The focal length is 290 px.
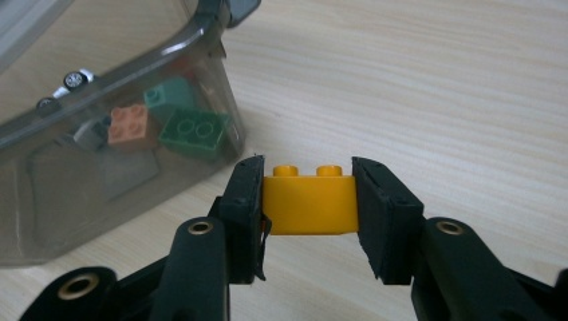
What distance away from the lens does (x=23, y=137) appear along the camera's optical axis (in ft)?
0.337

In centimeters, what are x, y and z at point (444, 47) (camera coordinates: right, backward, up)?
(14.0, -25.3, 9.9)

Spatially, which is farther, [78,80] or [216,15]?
[78,80]

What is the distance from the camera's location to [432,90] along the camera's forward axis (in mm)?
236

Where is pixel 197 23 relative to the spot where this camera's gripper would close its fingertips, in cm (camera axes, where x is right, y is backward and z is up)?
(-4.2, -0.1, 6.0)

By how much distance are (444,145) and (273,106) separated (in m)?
0.136

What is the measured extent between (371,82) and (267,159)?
4.38 inches

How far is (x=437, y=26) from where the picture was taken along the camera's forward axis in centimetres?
26.4

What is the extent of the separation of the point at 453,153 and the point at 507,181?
3.8 cm

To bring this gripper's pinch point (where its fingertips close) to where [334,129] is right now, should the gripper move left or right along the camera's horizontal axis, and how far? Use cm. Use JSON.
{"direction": "right", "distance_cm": 3.2}

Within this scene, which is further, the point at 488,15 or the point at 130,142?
the point at 488,15

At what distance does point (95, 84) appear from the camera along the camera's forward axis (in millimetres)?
107

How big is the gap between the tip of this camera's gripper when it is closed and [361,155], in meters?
0.119

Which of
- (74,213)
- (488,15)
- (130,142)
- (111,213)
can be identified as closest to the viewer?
(130,142)

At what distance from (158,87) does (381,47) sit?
0.681 feet

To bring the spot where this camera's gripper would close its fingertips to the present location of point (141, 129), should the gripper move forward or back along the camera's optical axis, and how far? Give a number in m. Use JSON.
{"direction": "forward", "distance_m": 0.032}

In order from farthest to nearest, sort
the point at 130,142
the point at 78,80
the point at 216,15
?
the point at 78,80 → the point at 130,142 → the point at 216,15

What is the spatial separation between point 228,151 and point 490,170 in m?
0.187

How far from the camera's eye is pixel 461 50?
24.9 cm

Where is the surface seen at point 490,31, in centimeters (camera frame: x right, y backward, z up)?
(18.2, -25.3, 11.3)

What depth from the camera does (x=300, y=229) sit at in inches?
3.56

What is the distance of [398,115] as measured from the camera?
230mm

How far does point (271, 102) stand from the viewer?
0.252 meters

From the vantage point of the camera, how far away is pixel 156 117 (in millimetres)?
143

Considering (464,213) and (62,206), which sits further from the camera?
(464,213)

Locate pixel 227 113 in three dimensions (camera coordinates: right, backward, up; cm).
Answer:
(-3.4, -17.8, 2.9)

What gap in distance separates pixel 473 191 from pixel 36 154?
0.248 metres
